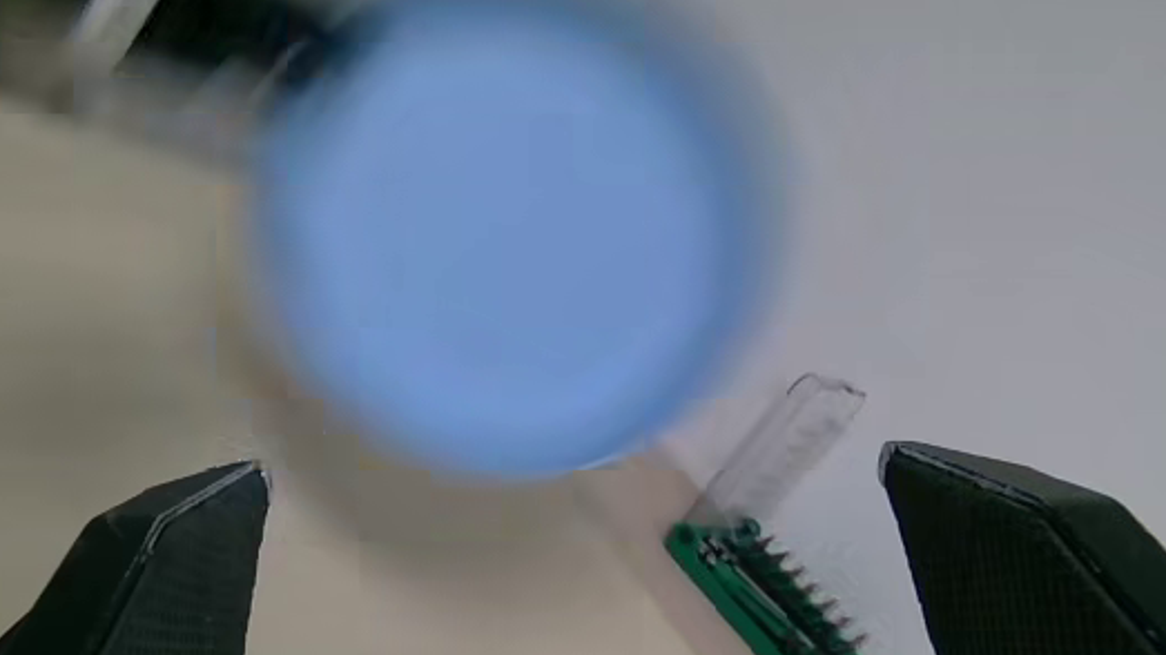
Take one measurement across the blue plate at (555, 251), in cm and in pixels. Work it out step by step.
Actual span ≈ 18.4 cm
Opposite edges: (327, 67), (714, 379)
Span in the image = √((714 - 327)² + (379 - 67)²) = 497 px
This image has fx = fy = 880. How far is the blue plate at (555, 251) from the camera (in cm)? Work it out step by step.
Depth = focal length × actual span / span in the image = 880 × 18.4 / 497 = 32.6 cm
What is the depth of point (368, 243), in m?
0.329
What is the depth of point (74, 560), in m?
0.071
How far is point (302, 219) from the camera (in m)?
0.325
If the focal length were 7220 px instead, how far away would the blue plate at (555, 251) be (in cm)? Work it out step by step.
Depth = focal length × actual span / span in the image = 7220 × 18.4 / 497 = 267.3 cm
